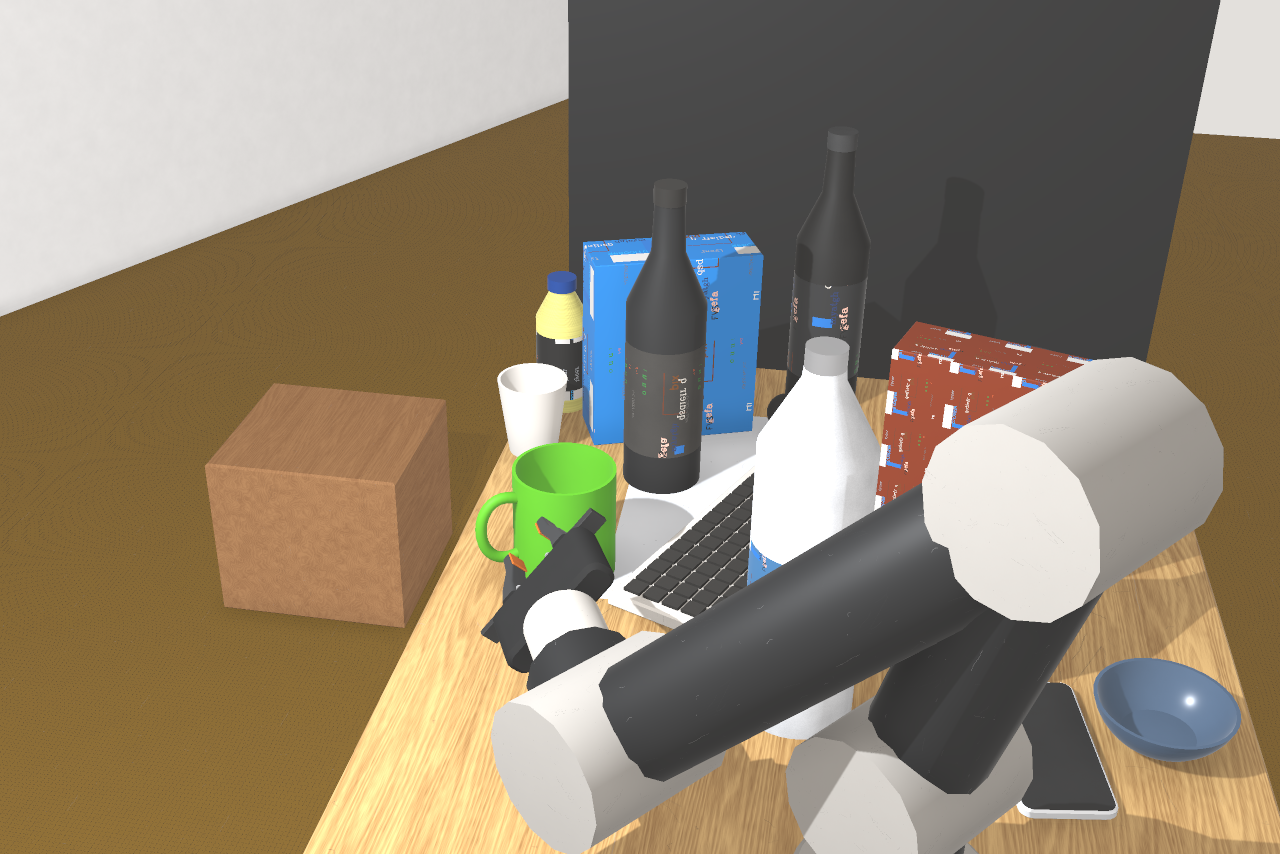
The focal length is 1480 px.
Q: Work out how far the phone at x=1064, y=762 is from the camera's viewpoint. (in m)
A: 1.10m
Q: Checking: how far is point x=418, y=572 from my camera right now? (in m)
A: 2.81m
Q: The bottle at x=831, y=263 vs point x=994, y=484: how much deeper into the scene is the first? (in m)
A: 0.78m
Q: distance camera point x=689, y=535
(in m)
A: 1.34m
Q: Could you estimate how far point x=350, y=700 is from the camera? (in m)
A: 2.58m
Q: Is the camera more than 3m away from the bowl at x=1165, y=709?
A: nope
